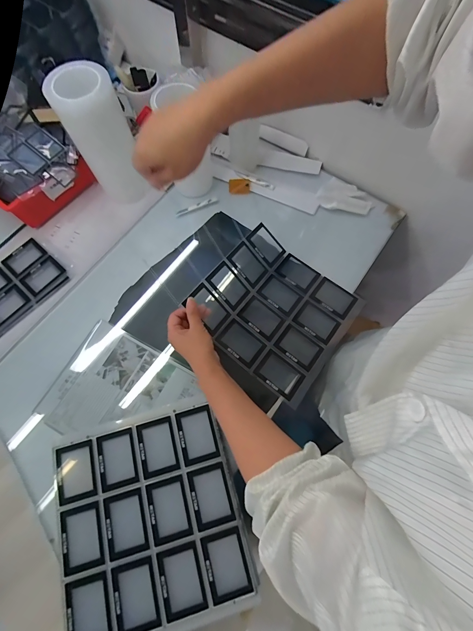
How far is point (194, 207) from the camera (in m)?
0.677
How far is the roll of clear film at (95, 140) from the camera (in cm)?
56.8
